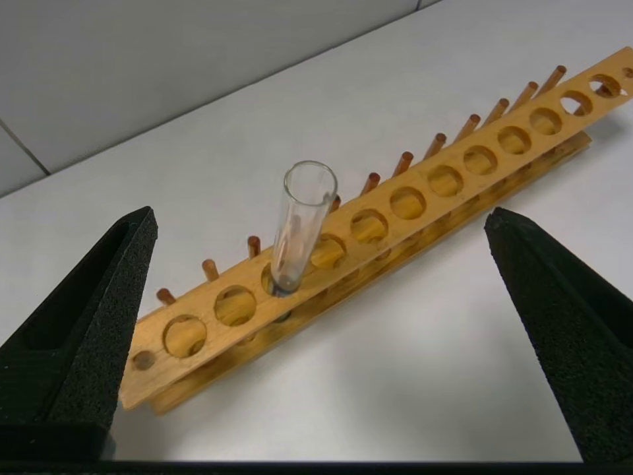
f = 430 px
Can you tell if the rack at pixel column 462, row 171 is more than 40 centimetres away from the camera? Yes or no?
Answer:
no
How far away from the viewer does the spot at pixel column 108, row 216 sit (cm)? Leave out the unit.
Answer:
33.0
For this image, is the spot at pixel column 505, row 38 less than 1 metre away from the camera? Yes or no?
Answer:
yes
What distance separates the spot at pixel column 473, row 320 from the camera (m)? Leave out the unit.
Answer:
0.323
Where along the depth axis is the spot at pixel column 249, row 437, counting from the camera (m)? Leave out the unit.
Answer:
0.277
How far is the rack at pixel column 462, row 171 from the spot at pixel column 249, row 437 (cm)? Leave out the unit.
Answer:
21.8
